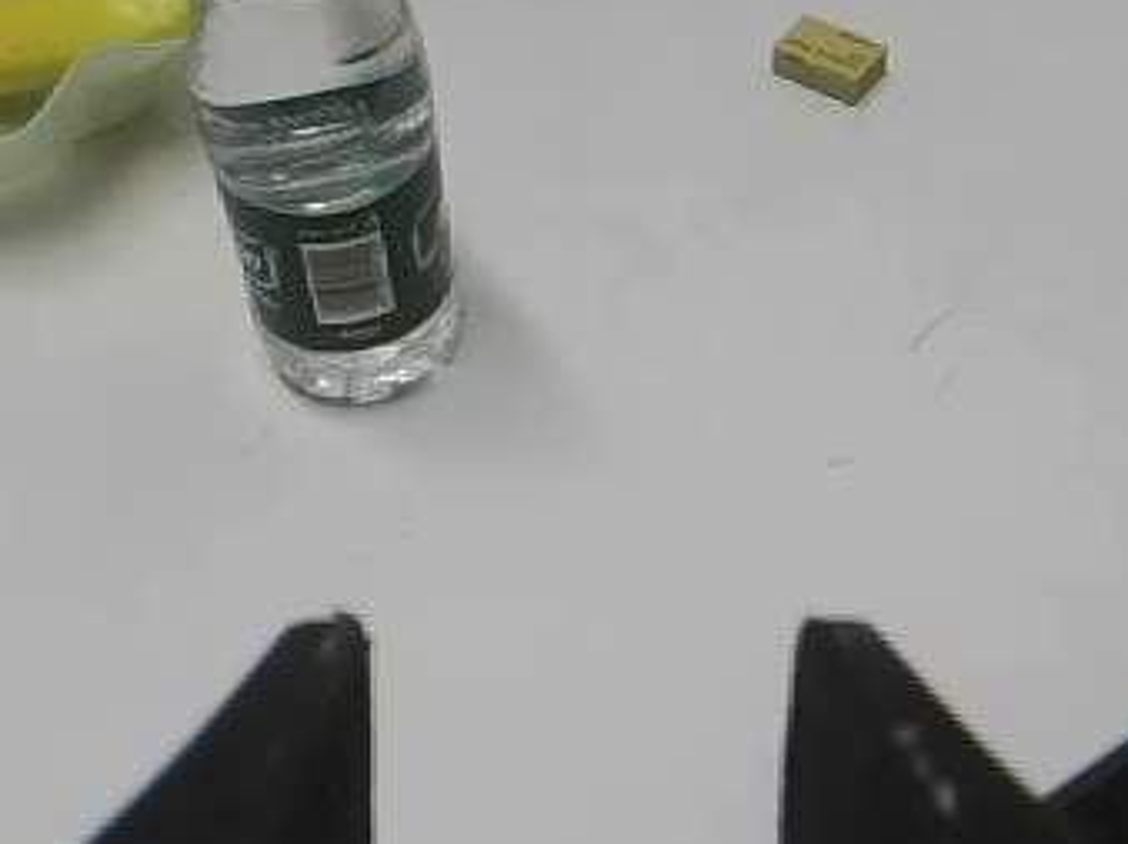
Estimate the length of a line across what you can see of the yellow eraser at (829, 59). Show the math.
Real span ≈ 3.4 cm
Endpoints: (783, 39), (878, 80)
Apparent span = √((878 - 783)² + (80 - 39)²) = 103 px
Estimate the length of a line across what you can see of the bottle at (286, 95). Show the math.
Real span ≈ 5.4 cm
Endpoints: (195, 111), (425, 72)
Apparent span = √((425 - 195)² + (111 - 72)²) = 233 px
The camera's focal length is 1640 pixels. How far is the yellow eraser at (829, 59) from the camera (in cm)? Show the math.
Distance from the camera = focal length × real span / apparent span = 1640 × 3.4 / 103 = 54.1 cm
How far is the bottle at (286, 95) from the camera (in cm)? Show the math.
Distance from the camera = focal length × real span / apparent span = 1640 × 5.4 / 233 = 38.0 cm
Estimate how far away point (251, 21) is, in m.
0.36
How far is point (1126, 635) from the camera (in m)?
0.39
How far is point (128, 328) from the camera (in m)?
0.48
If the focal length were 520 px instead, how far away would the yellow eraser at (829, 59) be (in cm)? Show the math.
Distance from the camera = focal length × real span / apparent span = 520 × 3.4 / 103 = 17.2 cm
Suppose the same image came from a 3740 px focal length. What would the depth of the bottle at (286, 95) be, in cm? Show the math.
Distance from the camera = focal length × real span / apparent span = 3740 × 5.4 / 233 = 86.7 cm
